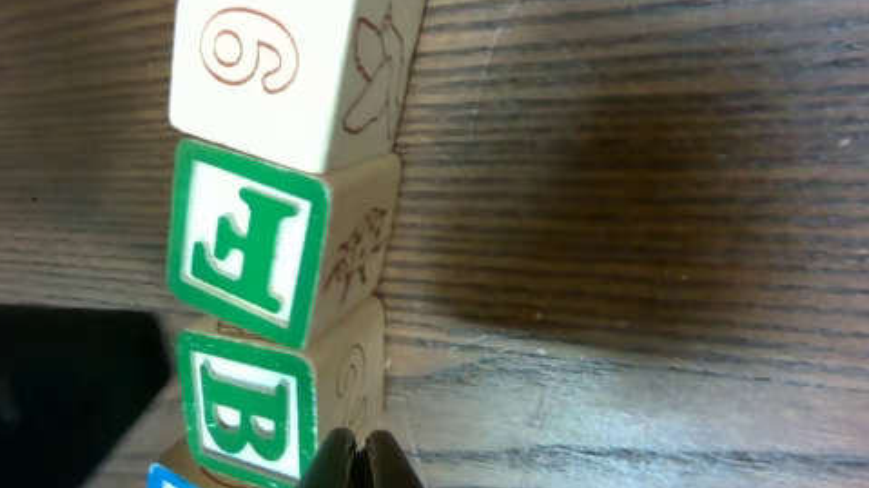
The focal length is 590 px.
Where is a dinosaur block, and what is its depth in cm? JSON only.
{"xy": [280, 229], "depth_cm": 9.3}
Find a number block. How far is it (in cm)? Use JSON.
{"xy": [296, 31], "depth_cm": 8.3}
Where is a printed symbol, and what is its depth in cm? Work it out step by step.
Pixel: (244, 33)
Endpoints: (243, 82), (258, 11)
Span in pixels = √((258 − 243)² + (82 − 11)²) = 73 px
True span ≈ 1.0 cm
Depth = focal length × true span ÷ span in pixels = 590 × 1.0 ÷ 73 = 8.1 cm
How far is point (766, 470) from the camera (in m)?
0.10
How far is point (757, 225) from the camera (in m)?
0.09
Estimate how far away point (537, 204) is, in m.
0.10
